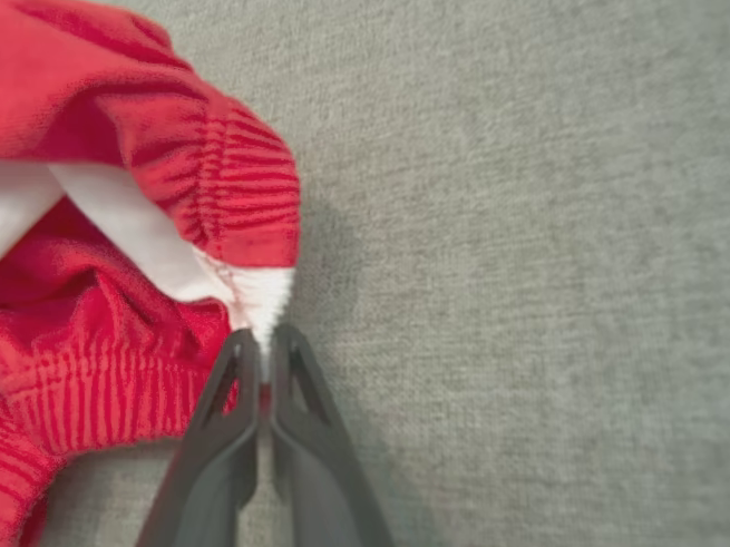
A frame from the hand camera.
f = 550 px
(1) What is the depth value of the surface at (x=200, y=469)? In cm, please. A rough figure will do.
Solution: Seen from the camera, the surface at (x=200, y=469) lies at a depth of 7 cm.
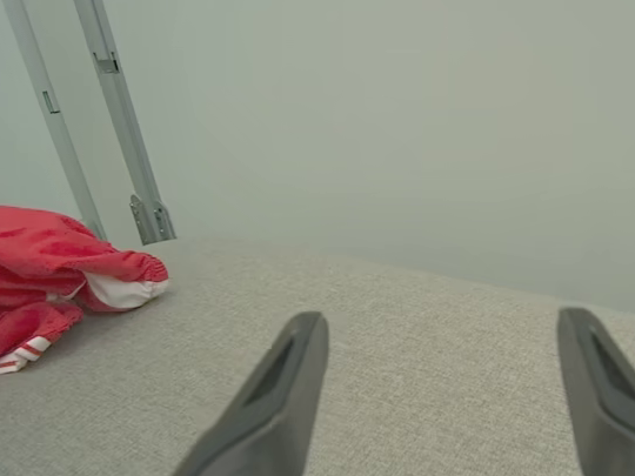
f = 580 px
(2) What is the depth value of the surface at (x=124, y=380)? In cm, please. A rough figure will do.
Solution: Seen from the camera, the surface at (x=124, y=380) lies at a depth of 38 cm.
